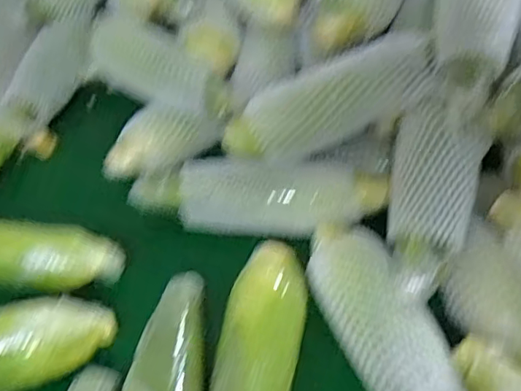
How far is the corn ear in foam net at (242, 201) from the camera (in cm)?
54.9
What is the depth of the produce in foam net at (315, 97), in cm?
52.5
